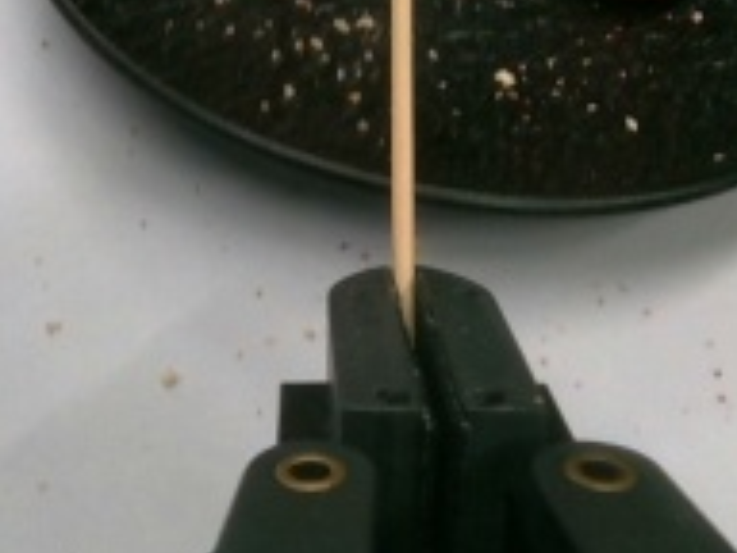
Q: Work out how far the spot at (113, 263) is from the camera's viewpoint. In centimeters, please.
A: Around 15.8 centimeters.
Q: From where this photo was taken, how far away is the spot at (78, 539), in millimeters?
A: Around 128 millimeters.
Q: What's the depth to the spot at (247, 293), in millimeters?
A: Around 159 millimeters.
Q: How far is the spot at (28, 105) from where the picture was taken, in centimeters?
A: Around 17.8 centimeters.
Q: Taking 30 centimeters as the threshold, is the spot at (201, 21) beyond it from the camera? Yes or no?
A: No.
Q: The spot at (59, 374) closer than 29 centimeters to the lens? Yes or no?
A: Yes.
